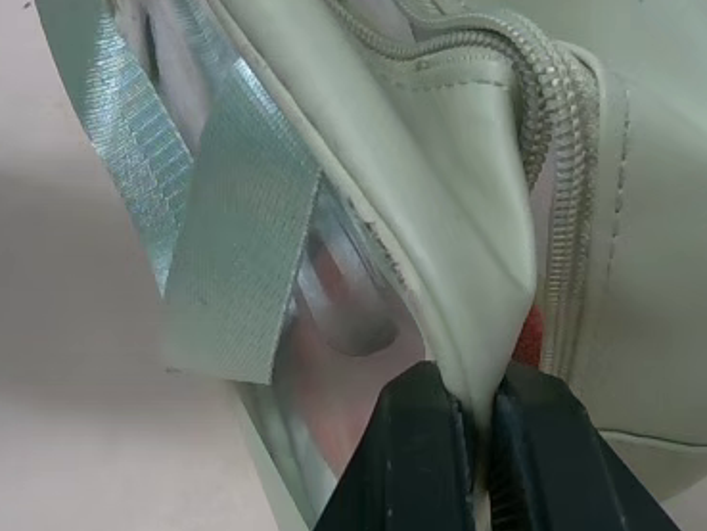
Please tell me the depth of the zipper at (564,161) as seen from the camera. I need it in meters. -> around 0.09 meters
Between point (552,485) and point (495,23), which is at greater depth? -> point (495,23)
Would point (677,288) be farther from the viewpoint than point (502,457)? (yes/no) -> yes
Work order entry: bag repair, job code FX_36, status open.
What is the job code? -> The job code is FX_36.
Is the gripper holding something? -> Yes, pale green material.
How far does point (495,23) sit from the zipper at (564,161), in meters? -> around 0.02 meters
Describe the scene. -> Dark gripper jaws pinch a fold of a pale green bag-like item with a curved zipper. A shiny woven strap and a clear panel are on the left, and a bit of red shows near the jaws. The item rests on a plain, pale pinkish surface.
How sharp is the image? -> It is a little soft and grainy, though the zipper teeth can still be made out.
